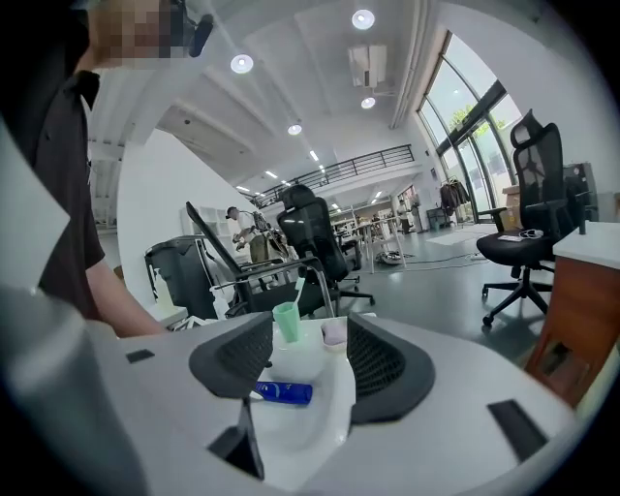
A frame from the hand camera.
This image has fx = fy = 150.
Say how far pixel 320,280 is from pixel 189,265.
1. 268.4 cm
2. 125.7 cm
2
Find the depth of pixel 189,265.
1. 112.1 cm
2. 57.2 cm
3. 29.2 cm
1
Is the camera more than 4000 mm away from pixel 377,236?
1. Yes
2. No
2
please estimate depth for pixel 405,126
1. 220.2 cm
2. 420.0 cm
2
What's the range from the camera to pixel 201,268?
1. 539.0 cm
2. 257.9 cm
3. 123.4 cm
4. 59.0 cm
3
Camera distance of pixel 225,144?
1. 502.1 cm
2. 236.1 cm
1
